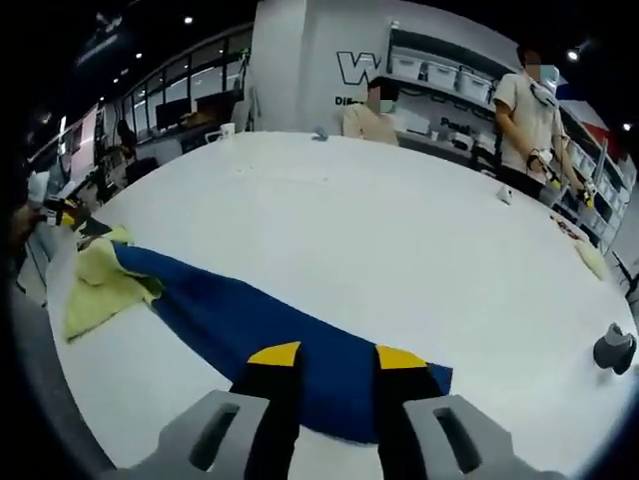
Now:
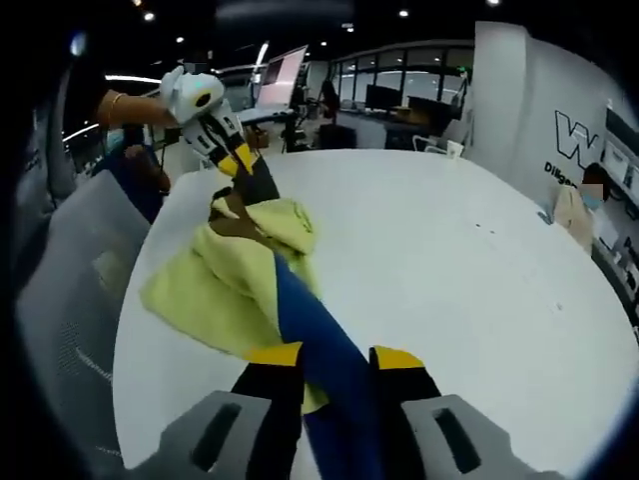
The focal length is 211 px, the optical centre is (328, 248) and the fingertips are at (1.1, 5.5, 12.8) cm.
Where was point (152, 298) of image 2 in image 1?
[70, 327]
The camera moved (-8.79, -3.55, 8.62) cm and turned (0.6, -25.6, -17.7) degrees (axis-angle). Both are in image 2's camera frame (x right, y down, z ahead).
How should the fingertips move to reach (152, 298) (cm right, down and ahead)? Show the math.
Same point in image 1: (70, 327)
Lens distortion: too large to triangulate
Depth ≈ 17.7 cm
Right of the camera ≈ -20.7 cm
Down from the camera ≈ 5.8 cm
Offset = (right, down, depth) - fingertips = (-20.7, 5.8, 17.7) - (1.1, 5.5, 12.8) = (-21.8, 0.3, 4.9) cm
If I closed now, would that point be between the fingertips? no
